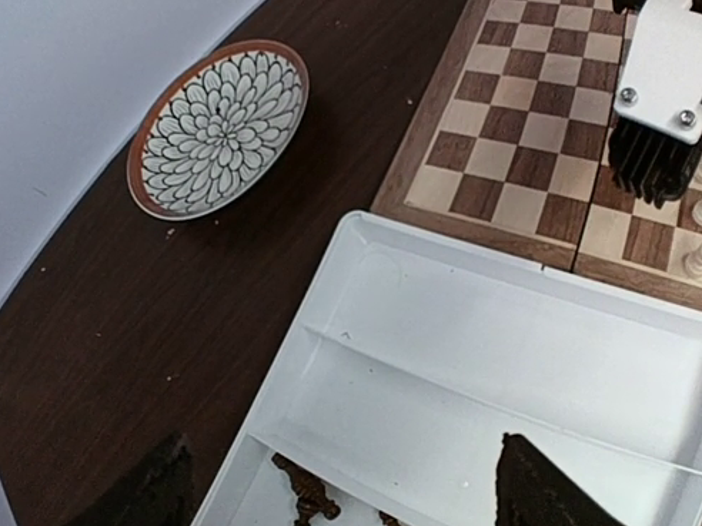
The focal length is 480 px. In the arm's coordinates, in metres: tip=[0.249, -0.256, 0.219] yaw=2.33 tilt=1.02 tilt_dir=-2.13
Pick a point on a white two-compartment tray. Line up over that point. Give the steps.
White two-compartment tray: pixel (431, 345)
Spot straight below the gripper: (470, 466)
Offset right in the image: about -0.020 m
Offset up in the image: about 0.079 m
Image right, in the arm's axes = (cos(yaw), sin(yaw)) = (cos(2.33), sin(2.33)) = (-0.688, 0.725)
Image up, in the arm's axes = (-sin(yaw), cos(yaw)) = (-0.725, -0.688)
Move = offset right * image right + offset up * image up = -0.020 * (-0.688, 0.725) + 0.079 * (-0.725, -0.688) = (-0.044, -0.069) m
Target = tip + move = (0.249, -0.256) + (-0.044, -0.069) = (0.205, -0.325) m
Length of the move = sqrt((-0.044)^2 + (-0.069)^2) = 0.082 m
Lined up before moving (within 0.02 m)? 0.082 >= 0.02, so no
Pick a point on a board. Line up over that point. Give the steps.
Board: pixel (501, 170)
Spot straight below the gripper: (470, 466)
Offset right in the image: about 0.044 m
Offset up in the image: about 0.184 m
Image right, in the arm's axes = (cos(yaw), sin(yaw)) = (cos(2.33), sin(2.33)) = (-0.688, 0.725)
Image up, in the arm's axes = (-sin(yaw), cos(yaw)) = (-0.725, -0.688)
Move = offset right * image right + offset up * image up = 0.044 * (-0.688, 0.725) + 0.184 * (-0.725, -0.688) = (-0.164, -0.095) m
Target = tip + move = (0.249, -0.256) + (-0.164, -0.095) = (0.085, -0.351) m
Length of the move = sqrt((-0.164)^2 + (-0.095)^2) = 0.190 m
Lined up before moving (within 0.02 m)? 0.190 >= 0.02, so no
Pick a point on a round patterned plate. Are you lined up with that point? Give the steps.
Round patterned plate: pixel (216, 131)
Spot straight below the gripper: (470, 466)
Offset right in the image: about -0.212 m
Offset up in the image: about 0.308 m
Image right, in the arm's axes = (cos(yaw), sin(yaw)) = (cos(2.33), sin(2.33)) = (-0.688, 0.725)
Image up, in the arm's axes = (-sin(yaw), cos(yaw)) = (-0.725, -0.688)
Move = offset right * image right + offset up * image up = -0.212 * (-0.688, 0.725) + 0.308 * (-0.725, -0.688) = (-0.077, -0.366) m
Target = tip + move = (0.249, -0.256) + (-0.077, -0.366) = (0.172, -0.622) m
Length of the move = sqrt((-0.077)^2 + (-0.366)^2) = 0.374 m
Lined up (within 0.02 m)? 0.374 >= 0.02, so no
